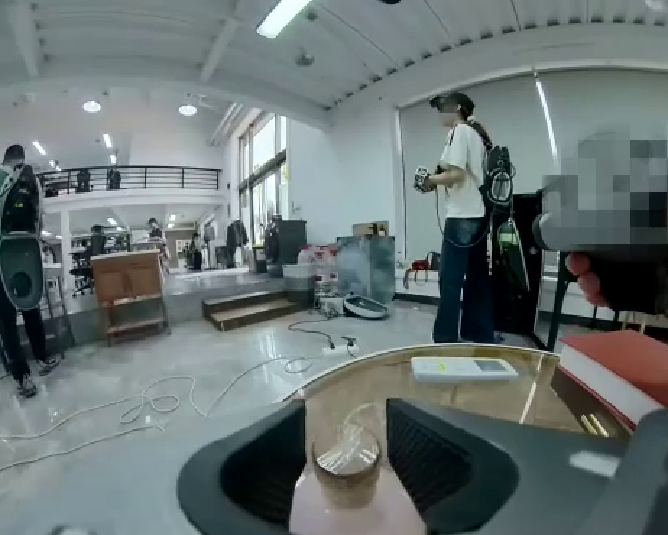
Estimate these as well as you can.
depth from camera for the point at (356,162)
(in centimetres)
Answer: 293.4 centimetres
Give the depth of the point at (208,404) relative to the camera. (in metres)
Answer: 0.779 metres
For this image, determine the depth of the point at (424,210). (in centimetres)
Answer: 249.5 centimetres
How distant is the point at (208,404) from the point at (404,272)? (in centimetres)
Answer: 234.5 centimetres
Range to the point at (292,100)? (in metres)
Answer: 2.688 metres
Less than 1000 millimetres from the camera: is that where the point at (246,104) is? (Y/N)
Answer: N
